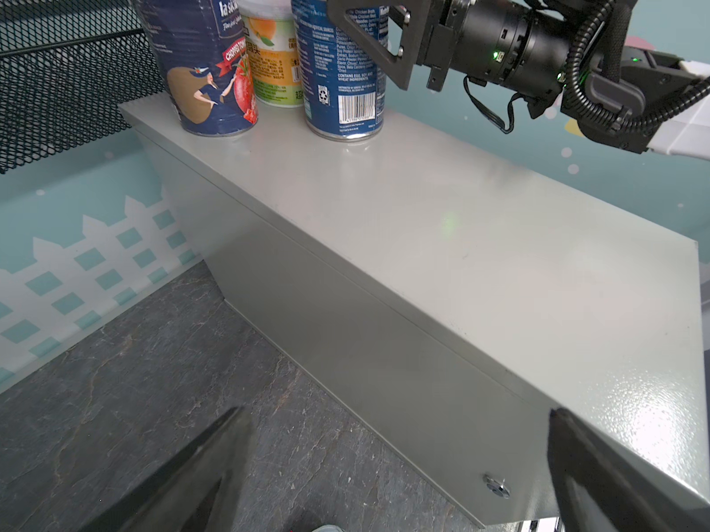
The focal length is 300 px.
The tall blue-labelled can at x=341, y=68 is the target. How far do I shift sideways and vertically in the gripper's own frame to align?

left by 4.6 cm / up by 10.9 cm

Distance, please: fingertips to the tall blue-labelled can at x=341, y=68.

27.4 cm

